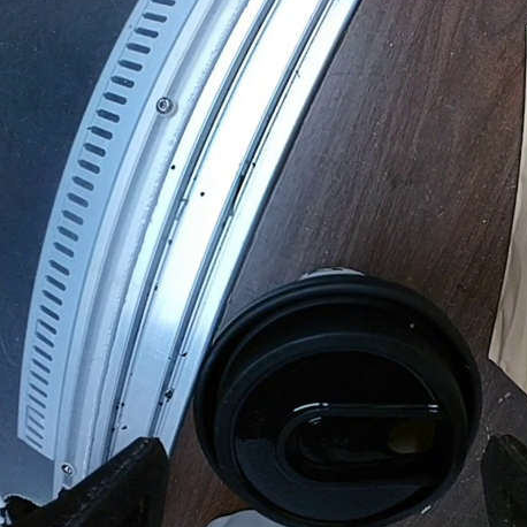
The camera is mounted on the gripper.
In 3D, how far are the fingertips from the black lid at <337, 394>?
Estimated at 0.021 m.

